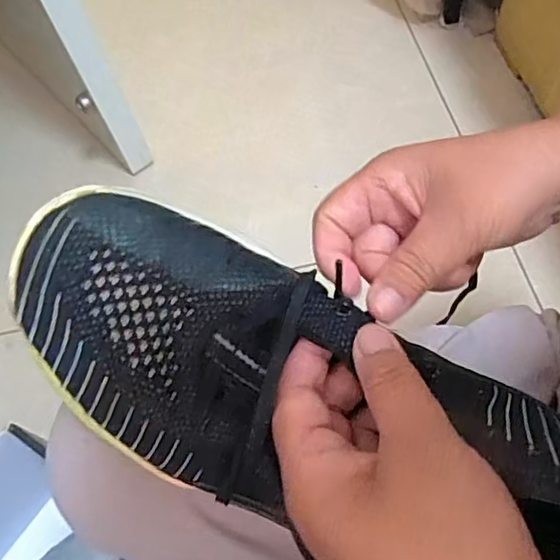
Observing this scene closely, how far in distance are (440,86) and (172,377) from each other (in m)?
0.879

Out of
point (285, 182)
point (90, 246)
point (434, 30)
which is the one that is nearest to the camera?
point (90, 246)

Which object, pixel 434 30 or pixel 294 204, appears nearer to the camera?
pixel 294 204

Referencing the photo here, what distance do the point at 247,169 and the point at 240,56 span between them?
0.239m

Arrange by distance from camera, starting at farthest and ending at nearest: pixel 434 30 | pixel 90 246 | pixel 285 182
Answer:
pixel 434 30 > pixel 285 182 > pixel 90 246

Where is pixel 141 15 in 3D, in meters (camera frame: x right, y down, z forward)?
(-0.253, -0.494, 1.066)

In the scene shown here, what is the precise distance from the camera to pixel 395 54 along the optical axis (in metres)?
1.007

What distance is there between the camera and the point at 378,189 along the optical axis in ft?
0.856

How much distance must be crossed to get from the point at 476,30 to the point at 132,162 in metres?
0.657

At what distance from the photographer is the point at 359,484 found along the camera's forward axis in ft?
0.610

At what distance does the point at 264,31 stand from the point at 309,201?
0.357 metres

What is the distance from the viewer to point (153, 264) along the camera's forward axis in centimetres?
22.3

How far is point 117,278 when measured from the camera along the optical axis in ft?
0.724

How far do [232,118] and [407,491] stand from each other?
84.8 cm

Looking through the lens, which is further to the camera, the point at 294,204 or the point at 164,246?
the point at 294,204

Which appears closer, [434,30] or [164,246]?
[164,246]

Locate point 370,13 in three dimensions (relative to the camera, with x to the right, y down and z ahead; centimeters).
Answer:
(17.1, -49.9, 104.3)

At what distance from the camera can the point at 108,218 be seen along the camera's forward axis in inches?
8.81

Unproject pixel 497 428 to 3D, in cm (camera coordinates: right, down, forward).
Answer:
(8.1, 5.4, 20.8)

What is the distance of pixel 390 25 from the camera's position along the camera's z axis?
3.379 feet

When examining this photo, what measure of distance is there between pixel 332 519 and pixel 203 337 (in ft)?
0.269

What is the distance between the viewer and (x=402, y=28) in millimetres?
1024

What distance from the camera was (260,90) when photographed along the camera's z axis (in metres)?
0.975
